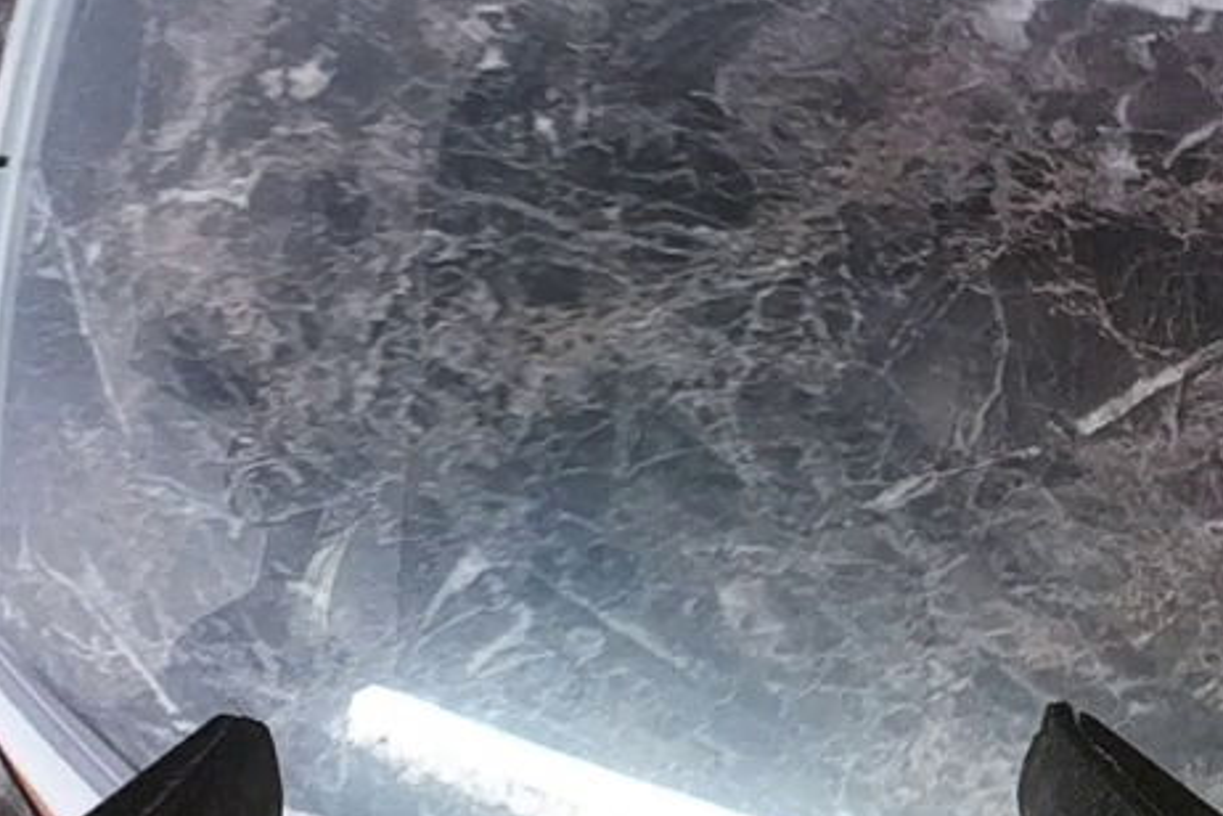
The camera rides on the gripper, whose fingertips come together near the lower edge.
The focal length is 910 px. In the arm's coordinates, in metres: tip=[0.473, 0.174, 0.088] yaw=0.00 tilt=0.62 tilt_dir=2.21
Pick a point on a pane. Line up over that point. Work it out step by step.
Pane: pixel (739, 337)
Spot straight below the gripper: (811, 613)
Offset right in the picture: about -0.013 m
Offset up in the picture: about 0.052 m
Picture right, in the arm's axes = (cos(yaw), sin(yaw)) = (cos(0.00), sin(0.00)) = (1.000, 0.000)
Picture up, in the arm's axes = (-sin(yaw), cos(yaw)) = (0.000, 1.000)
Move = offset right * picture right + offset up * picture up = -0.013 * (1.000, 0.000) + 0.052 * (0.000, 1.000) = (-0.013, 0.052) m
New position = tip + move = (0.473, 0.174) + (-0.013, 0.052) = (0.460, 0.226) m
Distance to move = sqrt((-0.013)^2 + 0.052^2) = 0.054 m
Lined up to begin with (within 0.02 m)? 0.054 >= 0.02, so no
